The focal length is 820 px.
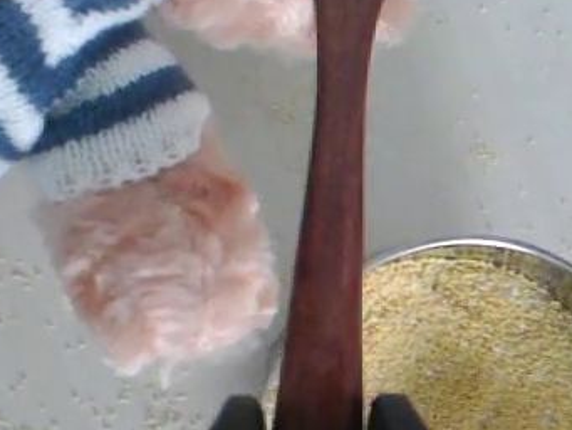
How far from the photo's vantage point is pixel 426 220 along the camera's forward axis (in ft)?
1.051

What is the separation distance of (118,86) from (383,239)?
15.6cm

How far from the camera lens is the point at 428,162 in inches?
12.70

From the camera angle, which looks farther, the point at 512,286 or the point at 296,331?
the point at 512,286

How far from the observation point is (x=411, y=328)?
10.87 inches

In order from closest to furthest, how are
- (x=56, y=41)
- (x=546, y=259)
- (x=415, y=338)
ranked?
(x=56, y=41) < (x=546, y=259) < (x=415, y=338)

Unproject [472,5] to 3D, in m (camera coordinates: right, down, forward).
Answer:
(0.075, -0.084, 0.332)

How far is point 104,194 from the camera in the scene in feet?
0.597

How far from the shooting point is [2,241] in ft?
0.955

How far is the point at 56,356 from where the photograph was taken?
11.46 inches

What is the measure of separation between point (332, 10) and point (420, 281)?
154mm

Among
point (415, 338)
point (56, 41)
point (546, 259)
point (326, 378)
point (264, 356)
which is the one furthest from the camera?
point (264, 356)

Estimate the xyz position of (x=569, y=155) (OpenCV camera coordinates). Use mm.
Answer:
(116, -24, 335)

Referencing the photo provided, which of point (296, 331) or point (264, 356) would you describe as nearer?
point (296, 331)

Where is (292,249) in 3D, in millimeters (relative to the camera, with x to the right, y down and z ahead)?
(3, 13, 310)

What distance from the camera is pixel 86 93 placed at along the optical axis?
18.4cm

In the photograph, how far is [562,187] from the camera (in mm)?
333

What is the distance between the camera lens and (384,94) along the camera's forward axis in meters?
0.322

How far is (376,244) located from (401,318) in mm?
49

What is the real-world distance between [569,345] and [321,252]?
0.194 meters

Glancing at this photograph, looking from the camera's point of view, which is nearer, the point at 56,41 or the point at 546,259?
the point at 56,41

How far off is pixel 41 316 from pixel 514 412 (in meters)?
0.168

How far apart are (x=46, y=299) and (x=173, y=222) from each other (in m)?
0.135
